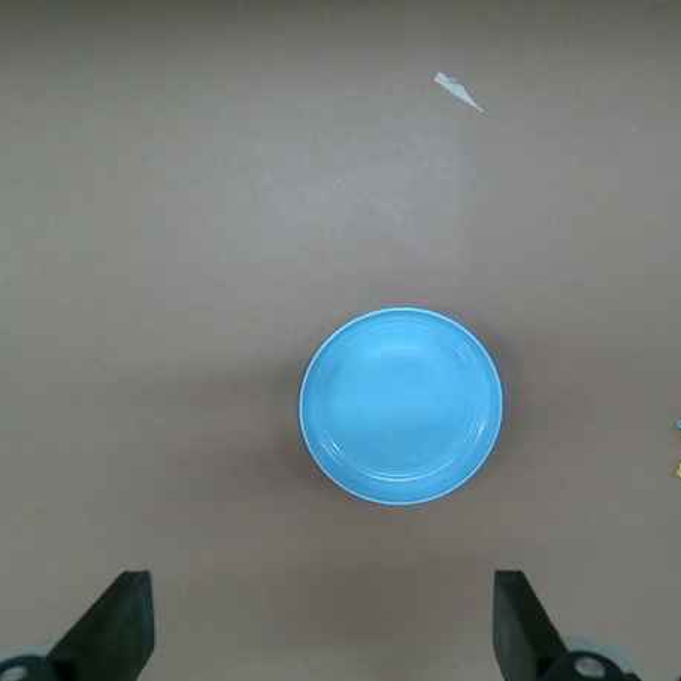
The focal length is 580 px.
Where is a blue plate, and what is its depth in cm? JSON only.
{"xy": [402, 395], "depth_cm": 57.8}
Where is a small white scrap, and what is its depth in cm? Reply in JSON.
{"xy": [448, 82], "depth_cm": 53.4}
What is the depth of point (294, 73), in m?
0.531
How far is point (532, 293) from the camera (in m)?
0.569
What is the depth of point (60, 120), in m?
0.533
